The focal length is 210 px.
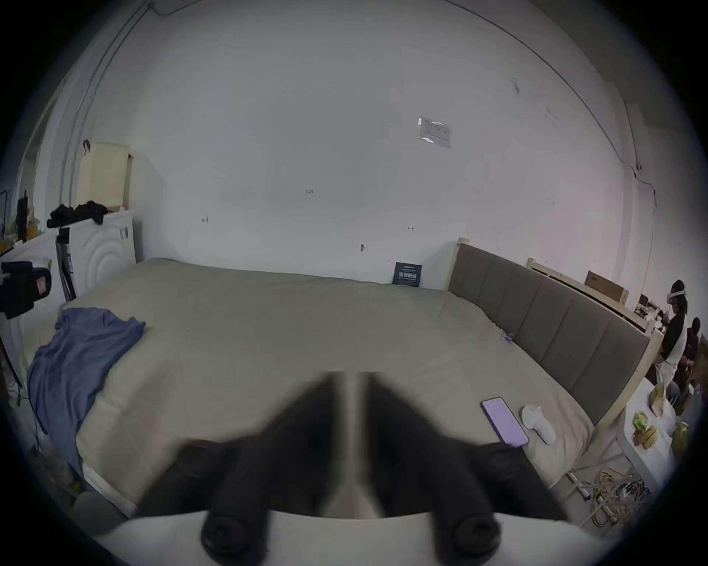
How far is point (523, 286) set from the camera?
655mm

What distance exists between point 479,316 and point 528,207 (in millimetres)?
1163

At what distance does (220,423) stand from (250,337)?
0.950 feet

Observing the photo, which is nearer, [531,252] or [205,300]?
[205,300]

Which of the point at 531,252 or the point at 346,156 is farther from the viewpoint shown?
the point at 531,252

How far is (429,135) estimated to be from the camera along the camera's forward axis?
3.268 feet

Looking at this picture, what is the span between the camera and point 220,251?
1.096 m

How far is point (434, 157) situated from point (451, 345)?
1.057 meters

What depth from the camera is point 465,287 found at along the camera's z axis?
3.439ft

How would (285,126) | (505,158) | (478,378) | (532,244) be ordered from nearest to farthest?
(478,378) → (285,126) → (505,158) → (532,244)

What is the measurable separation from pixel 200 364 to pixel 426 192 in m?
1.310

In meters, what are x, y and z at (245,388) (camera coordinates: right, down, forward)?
(-0.237, 0.228, 0.379)

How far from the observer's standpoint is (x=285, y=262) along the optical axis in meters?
1.169

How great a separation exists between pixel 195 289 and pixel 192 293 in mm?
45

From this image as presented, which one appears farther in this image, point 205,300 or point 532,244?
point 532,244

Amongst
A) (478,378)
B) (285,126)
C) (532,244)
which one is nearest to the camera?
(478,378)

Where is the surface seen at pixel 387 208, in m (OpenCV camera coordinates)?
(0.187, -0.425, 1.135)

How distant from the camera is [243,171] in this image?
3.175ft

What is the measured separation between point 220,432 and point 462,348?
0.702 meters

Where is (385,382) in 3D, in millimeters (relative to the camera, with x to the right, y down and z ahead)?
(77, 243, 473)

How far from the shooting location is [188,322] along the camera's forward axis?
528mm

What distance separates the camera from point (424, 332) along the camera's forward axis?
0.713 metres

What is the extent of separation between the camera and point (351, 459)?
11.01 inches
